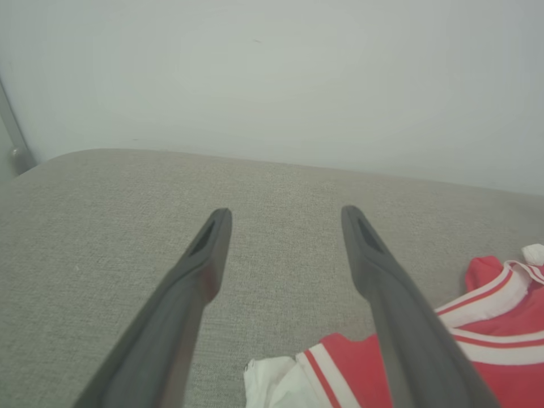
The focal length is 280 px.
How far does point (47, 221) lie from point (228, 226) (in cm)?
29.4

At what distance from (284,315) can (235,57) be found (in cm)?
49.0

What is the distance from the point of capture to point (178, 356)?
64 mm

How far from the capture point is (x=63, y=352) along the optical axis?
0.633ft

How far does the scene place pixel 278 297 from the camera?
0.231 meters

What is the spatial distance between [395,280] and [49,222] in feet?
1.130

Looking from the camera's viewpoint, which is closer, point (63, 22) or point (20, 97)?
point (63, 22)

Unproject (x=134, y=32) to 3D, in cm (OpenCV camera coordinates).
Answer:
(-25.9, -32.4, 52.4)

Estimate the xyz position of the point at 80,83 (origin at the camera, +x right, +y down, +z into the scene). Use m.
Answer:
(-0.398, -0.251, 0.592)

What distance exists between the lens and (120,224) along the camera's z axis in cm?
29.7

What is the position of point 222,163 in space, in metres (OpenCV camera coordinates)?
(-0.077, -0.064, 0.442)

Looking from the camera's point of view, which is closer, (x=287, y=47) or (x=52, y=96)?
(x=287, y=47)

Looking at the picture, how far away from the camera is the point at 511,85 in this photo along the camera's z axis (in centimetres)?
49.3

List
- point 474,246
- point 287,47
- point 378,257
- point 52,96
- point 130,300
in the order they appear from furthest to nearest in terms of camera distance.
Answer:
point 52,96 > point 287,47 > point 474,246 > point 130,300 > point 378,257

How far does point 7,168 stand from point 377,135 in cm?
84.5

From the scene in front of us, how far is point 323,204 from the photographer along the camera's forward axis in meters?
0.343

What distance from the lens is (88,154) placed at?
45.1 centimetres

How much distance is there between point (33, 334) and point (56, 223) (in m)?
0.128

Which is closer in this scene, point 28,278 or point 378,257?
point 378,257

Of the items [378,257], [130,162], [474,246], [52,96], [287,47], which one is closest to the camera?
[378,257]

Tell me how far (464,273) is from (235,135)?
0.502m

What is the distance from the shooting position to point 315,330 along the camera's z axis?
8.20 inches

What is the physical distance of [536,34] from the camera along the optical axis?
0.442 m
